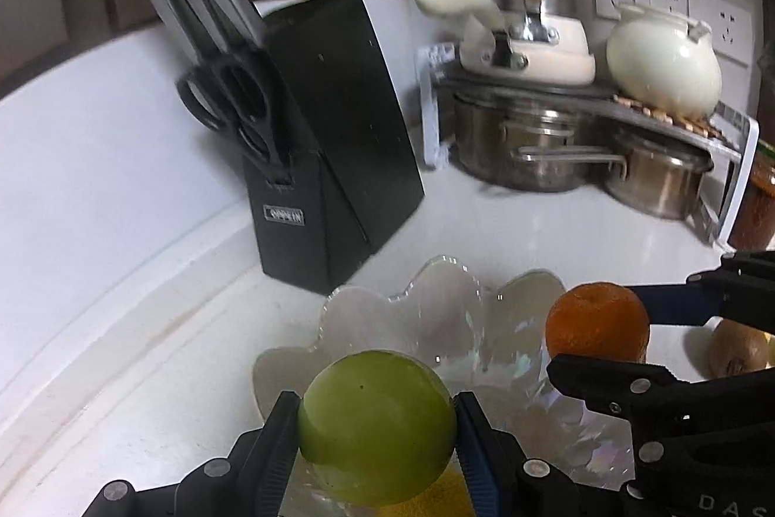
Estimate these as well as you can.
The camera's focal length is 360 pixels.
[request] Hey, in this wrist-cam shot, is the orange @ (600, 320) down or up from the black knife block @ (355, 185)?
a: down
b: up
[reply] a: down
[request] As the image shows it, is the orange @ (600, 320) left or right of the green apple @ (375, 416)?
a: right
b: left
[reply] a: right
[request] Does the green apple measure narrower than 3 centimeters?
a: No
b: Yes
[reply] a: No
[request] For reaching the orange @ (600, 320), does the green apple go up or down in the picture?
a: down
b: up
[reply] b: up
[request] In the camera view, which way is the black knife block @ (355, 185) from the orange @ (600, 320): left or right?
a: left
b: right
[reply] a: left
